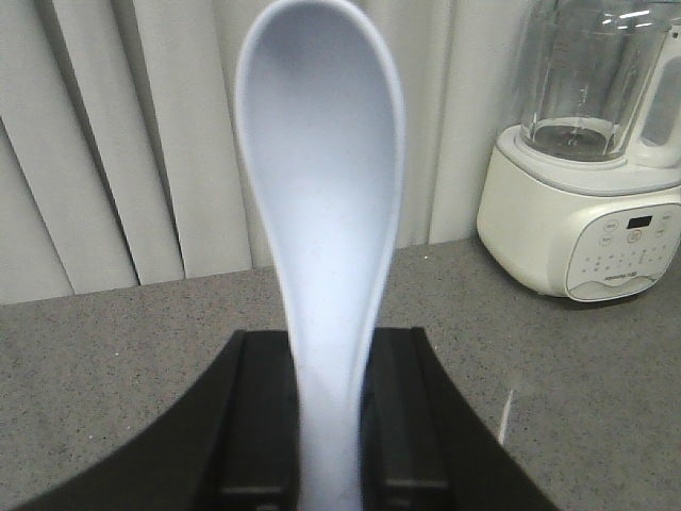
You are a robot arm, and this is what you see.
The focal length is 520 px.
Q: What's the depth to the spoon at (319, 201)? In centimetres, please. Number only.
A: 10.7
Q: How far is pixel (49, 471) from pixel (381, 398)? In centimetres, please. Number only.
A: 52.1
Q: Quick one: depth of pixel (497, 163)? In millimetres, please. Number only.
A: 679
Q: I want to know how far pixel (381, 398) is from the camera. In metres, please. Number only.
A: 0.088
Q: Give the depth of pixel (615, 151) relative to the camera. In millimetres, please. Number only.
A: 622
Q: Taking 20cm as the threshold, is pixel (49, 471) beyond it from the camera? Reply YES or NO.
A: YES.
